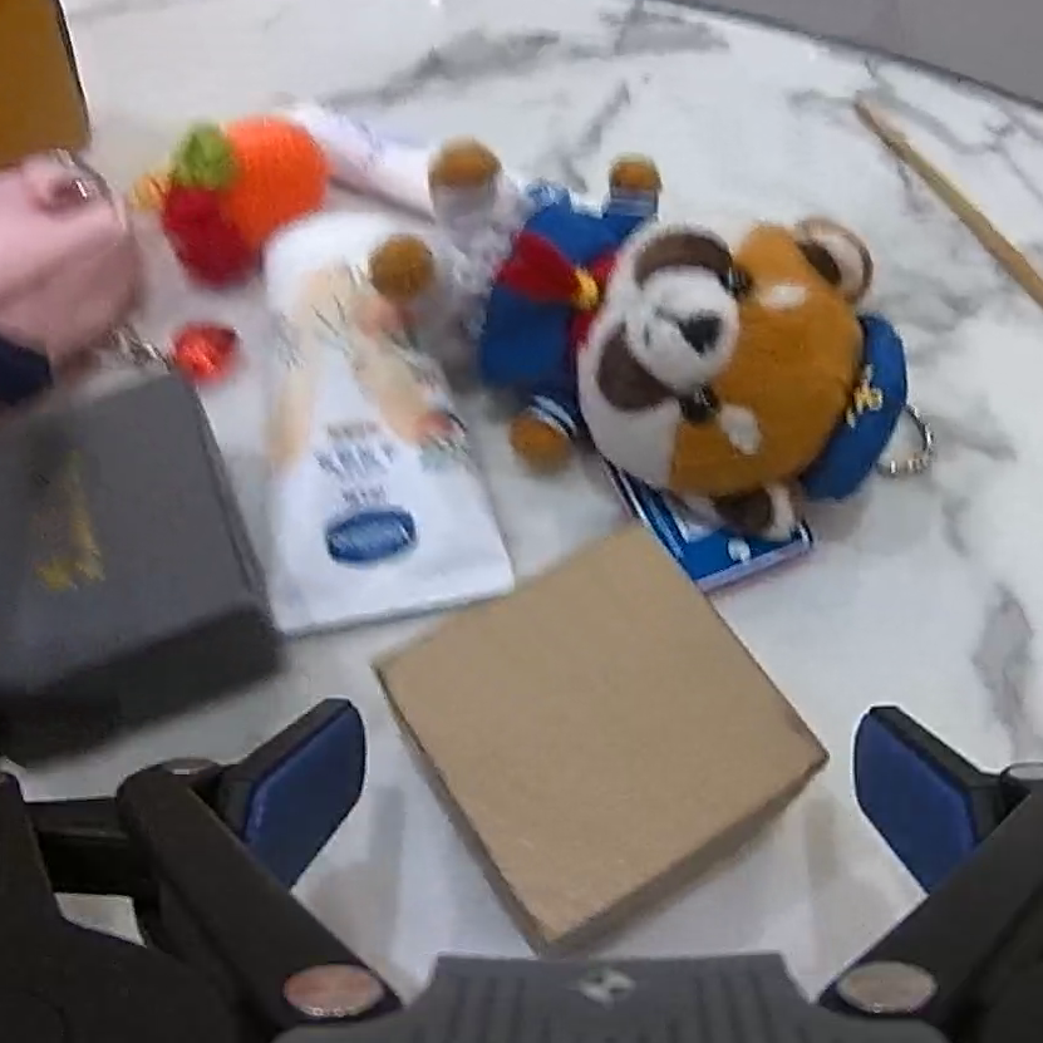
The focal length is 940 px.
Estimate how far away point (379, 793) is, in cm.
18.8
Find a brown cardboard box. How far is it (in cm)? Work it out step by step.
Position in the image: (598, 728)
Endpoints: (456, 819), (741, 645)
Apparent span = sqrt((741 - 456)^2 + (819 - 645)^2) = 334 px
Real span: about 5.8 cm
Distance = focal length * real span / apparent span = 940 * 5.8 / 334 = 16.3 cm
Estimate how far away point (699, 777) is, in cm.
15.1
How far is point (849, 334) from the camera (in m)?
0.206
